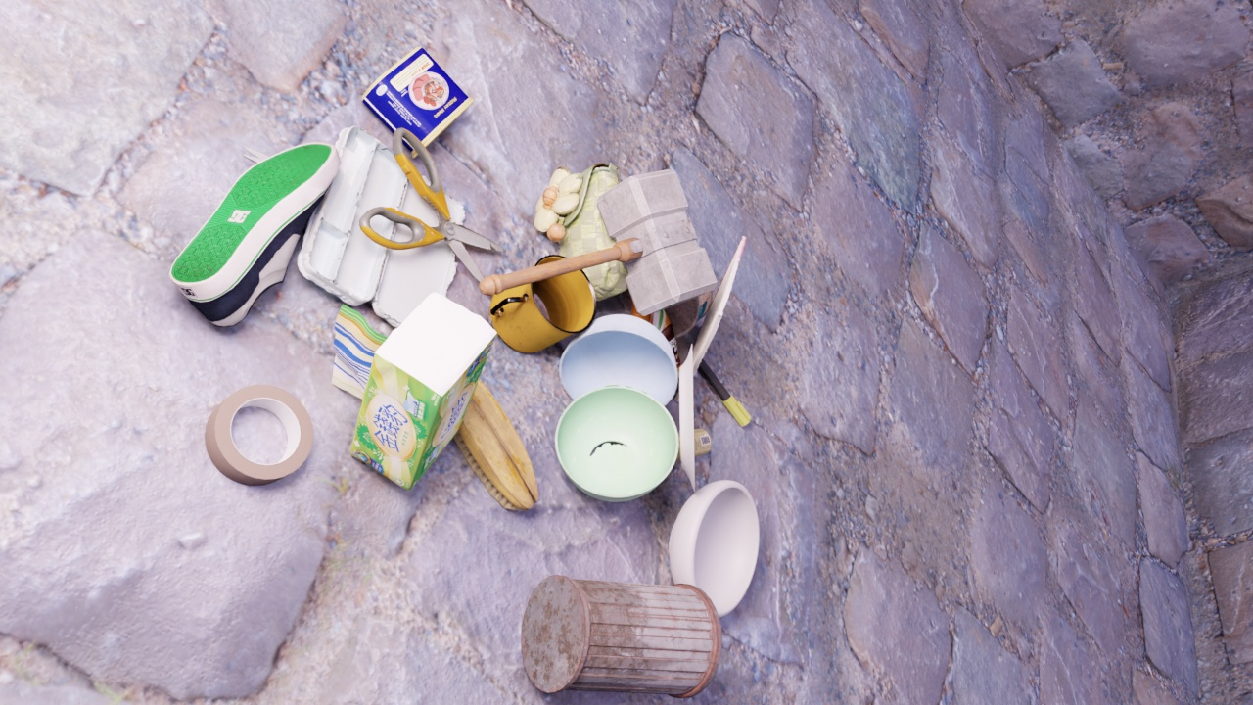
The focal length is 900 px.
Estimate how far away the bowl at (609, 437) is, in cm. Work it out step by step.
Opposite edges: (554, 445), (678, 445)
Physical span parallel to the image plane: about 15.4 cm
Apparent span = 678 - 554 = 124 px
Depth = focal length * physical span / apparent span = 900 * 15.4 / 124 = 111.8 cm
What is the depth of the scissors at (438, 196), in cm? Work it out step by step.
Opposite edges: (383, 207), (498, 251)
Physical span parallel to the image plane: about 14.6 cm
Apparent span = sqrt((498 - 383)^2 + (251 - 207)^2) = 123 px
Depth = focal length * physical span / apparent span = 900 * 14.6 / 123 = 106.8 cm
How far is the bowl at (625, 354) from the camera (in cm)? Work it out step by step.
Opposite edges: (558, 364), (677, 364)
Physical span parallel to the image plane: about 15.2 cm
Apparent span = 677 - 558 = 119 px
Depth = focal length * physical span / apparent span = 900 * 15.2 / 119 = 115.0 cm
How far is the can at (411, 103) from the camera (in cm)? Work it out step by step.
Opposite edges: (388, 69), (446, 128)
Physical span parallel to the image plane: about 10.3 cm
Apparent span = sqrt((446 - 388)^2 + (128 - 69)^2) = 83 px
Depth = focal length * physical span / apparent span = 900 * 10.3 / 83 = 111.7 cm
